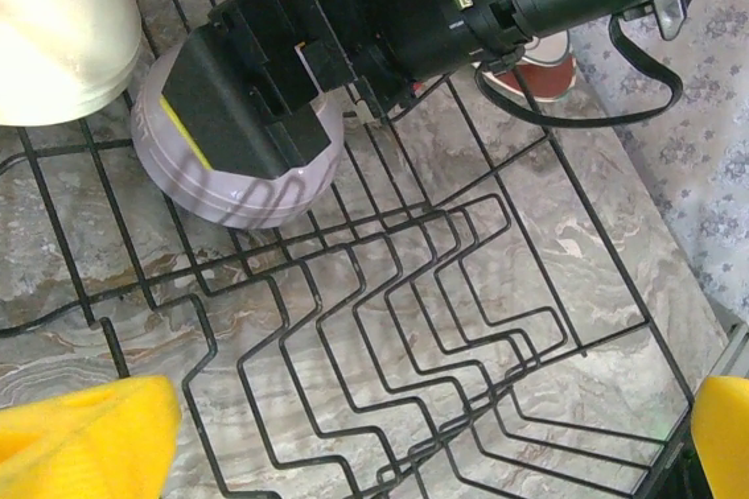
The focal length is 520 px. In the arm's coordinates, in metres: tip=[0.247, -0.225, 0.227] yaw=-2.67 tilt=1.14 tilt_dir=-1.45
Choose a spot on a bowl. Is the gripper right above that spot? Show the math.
Bowl: at (234, 201)
Where the gripper would land: (159, 489)
Offset right in the image: about -0.010 m (as if seen from straight overhead; perspective puts the point's pixel right of the landing spot)
Offset up in the image: about 0.126 m
Image right, in the arm's axes = (cos(yaw), sin(yaw)) = (cos(-2.67), sin(-2.67)) = (-0.891, -0.454)
Image up, in the arm's axes = (-sin(yaw), cos(yaw)) = (0.454, -0.891)
Move = offset right * image right + offset up * image up = -0.010 * (-0.891, -0.454) + 0.126 * (0.454, -0.891) = (0.066, -0.108) m
New position = tip + move = (0.247, -0.225) + (0.066, -0.108) = (0.313, -0.333) m
Length of the move = sqrt(0.066^2 + (-0.108)^2) = 0.127 m
Lined up (within 0.02 m)? 0.127 >= 0.02, so no
